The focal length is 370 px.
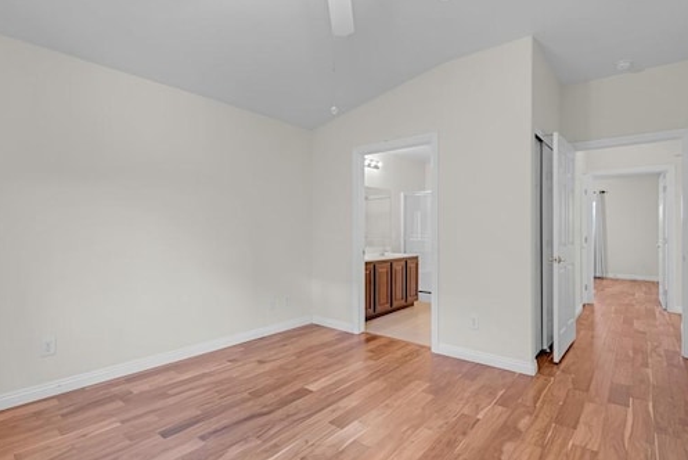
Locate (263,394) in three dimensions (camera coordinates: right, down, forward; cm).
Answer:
(-58, 121, 279)

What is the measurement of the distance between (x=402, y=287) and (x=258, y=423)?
3.33m

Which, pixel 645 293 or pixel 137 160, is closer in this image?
pixel 137 160

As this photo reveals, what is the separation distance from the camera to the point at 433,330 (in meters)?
3.52

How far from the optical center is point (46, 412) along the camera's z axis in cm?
261

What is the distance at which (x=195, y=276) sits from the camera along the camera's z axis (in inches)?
143

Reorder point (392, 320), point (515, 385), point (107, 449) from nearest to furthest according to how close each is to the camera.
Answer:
point (107, 449) < point (515, 385) < point (392, 320)

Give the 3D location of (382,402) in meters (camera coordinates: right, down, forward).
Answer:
(0.28, 1.21, 2.60)

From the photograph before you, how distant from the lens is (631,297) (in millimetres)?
6069

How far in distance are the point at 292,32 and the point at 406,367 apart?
9.52 feet

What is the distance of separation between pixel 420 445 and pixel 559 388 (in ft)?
4.47

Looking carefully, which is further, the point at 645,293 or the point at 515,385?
the point at 645,293

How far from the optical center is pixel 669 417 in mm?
2236

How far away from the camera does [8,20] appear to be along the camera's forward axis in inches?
98.2

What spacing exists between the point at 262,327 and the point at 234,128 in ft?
7.15

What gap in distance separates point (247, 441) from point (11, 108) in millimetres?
2704

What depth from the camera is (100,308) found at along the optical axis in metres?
3.06

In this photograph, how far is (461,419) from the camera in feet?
7.65

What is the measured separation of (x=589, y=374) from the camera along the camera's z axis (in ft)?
9.64

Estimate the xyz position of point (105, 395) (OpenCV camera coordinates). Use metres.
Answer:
(-1.73, 1.21, 2.84)

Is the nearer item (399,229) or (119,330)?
(119,330)

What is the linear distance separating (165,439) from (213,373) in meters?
0.95

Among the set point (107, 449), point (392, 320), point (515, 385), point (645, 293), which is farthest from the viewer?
point (645, 293)
